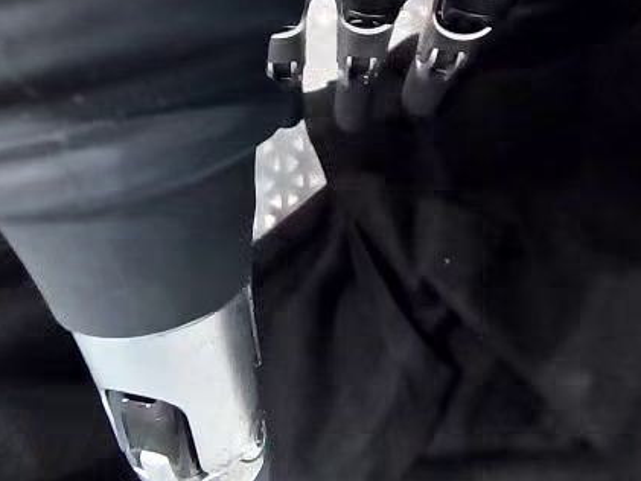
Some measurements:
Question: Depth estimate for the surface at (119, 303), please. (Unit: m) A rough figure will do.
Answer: about 0.06 meters

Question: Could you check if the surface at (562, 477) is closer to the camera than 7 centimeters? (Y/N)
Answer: N

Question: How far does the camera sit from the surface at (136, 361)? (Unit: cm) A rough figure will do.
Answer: about 7 centimeters

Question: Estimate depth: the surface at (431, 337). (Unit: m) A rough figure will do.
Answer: about 0.18 meters

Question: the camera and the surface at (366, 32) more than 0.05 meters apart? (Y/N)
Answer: Y

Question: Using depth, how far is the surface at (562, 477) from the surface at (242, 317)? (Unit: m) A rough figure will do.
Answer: about 0.15 meters

